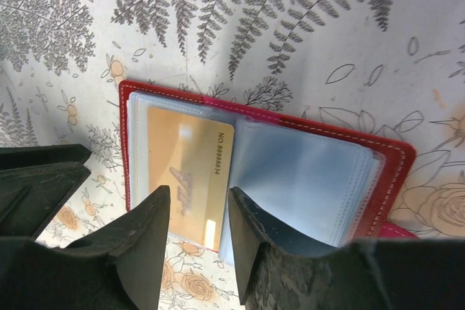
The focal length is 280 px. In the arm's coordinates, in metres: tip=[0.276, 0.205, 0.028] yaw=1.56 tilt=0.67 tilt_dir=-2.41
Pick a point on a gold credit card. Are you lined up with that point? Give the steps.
Gold credit card: at (190, 140)
Going straight down, the gripper lands at: (219, 173)
Error right in the picture ≈ -0.019 m
Error up in the picture ≈ 0.020 m
Picture right, in the arm's axes = (cos(yaw), sin(yaw)) = (cos(1.56), sin(1.56)) = (0.011, 1.000)
Picture up, in the arm's axes = (-sin(yaw), cos(yaw)) = (-1.000, 0.011)
Move = error right · picture right + error up · picture up = -0.019 · (0.011, 1.000) + 0.020 · (-1.000, 0.011) = (-0.020, -0.019) m
Goal = tip + move = (0.276, 0.205) + (-0.020, -0.019) = (0.256, 0.186) m
Length of the move = √((-0.020)² + (-0.019)²) = 0.028 m
Lined up (within 0.02 m)? 0.028 ≥ 0.02, so no
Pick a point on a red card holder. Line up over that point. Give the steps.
Red card holder: at (398, 152)
Going straight down, the gripper lands at: (219, 173)
Error right in the picture ≈ 0.085 m
Error up in the picture ≈ 0.030 m
Picture right, in the arm's axes = (cos(yaw), sin(yaw)) = (cos(1.56), sin(1.56)) = (0.011, 1.000)
Picture up, in the arm's axes = (-sin(yaw), cos(yaw)) = (-1.000, 0.011)
Move = error right · picture right + error up · picture up = 0.085 · (0.011, 1.000) + 0.030 · (-1.000, 0.011) = (-0.029, 0.085) m
Goal = tip + move = (0.276, 0.205) + (-0.029, 0.085) = (0.247, 0.290) m
Length of the move = √((-0.029)² + 0.085²) = 0.090 m
Lined up to begin with (within 0.02 m)? 0.090 ≥ 0.02, so no
